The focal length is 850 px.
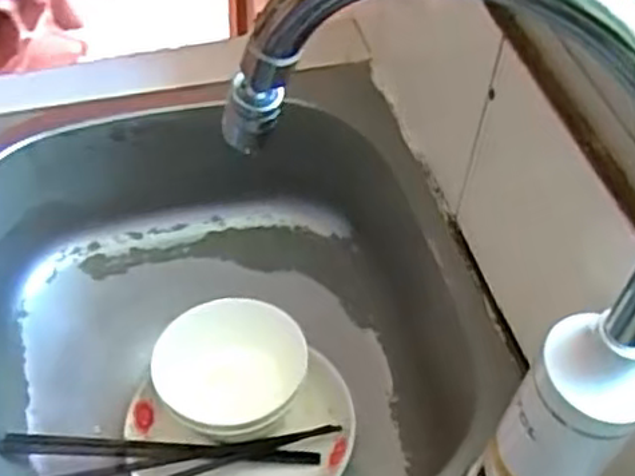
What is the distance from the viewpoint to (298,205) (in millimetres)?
811

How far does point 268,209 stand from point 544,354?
45.0 cm

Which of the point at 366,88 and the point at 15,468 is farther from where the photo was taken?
the point at 366,88

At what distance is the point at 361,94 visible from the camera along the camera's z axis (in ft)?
2.51

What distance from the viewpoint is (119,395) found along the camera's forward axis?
708mm

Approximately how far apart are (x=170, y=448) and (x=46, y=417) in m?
0.11

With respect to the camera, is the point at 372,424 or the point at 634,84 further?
the point at 372,424

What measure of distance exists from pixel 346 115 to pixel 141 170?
19.2 cm

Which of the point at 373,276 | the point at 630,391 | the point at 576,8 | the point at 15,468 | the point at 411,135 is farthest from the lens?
the point at 373,276

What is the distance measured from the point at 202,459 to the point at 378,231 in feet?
0.90

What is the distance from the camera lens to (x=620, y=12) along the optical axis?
0.883 ft

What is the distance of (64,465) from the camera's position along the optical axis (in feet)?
2.16

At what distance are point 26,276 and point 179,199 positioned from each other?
152 mm

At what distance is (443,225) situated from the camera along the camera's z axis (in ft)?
2.19

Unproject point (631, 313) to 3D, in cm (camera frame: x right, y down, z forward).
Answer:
(13.3, 3.2, 35.7)

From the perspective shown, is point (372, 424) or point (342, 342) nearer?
point (372, 424)

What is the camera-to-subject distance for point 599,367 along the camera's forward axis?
1.261 feet

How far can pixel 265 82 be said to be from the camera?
364 mm

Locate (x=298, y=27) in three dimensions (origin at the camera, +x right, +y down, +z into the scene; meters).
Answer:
(-0.007, -0.083, 0.335)

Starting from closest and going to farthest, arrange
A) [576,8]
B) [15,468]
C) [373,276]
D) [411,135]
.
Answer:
[576,8], [15,468], [411,135], [373,276]

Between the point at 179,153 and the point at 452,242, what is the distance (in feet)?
0.87

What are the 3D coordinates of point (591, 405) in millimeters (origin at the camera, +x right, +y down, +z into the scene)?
(126, 77, 389)

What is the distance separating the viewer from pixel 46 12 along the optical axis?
1.58m
